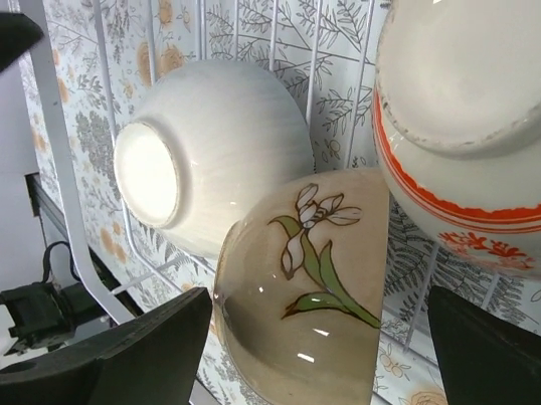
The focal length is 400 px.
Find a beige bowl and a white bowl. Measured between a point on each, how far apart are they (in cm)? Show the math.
Beige bowl: pixel (300, 281), depth ≈ 12.9 cm
White bowl: pixel (215, 136), depth ≈ 18.5 cm
Offset across the image ≈ 7.6 cm
Depth offset = 18.5 - 12.9 = 5.6 cm
Total distance = sqrt(offset across the image^2 + depth offset^2) = sqrt(7.6^2 + 5.6^2) = 9.4 cm
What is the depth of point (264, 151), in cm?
19.0
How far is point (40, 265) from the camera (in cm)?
85.2
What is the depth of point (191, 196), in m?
0.192
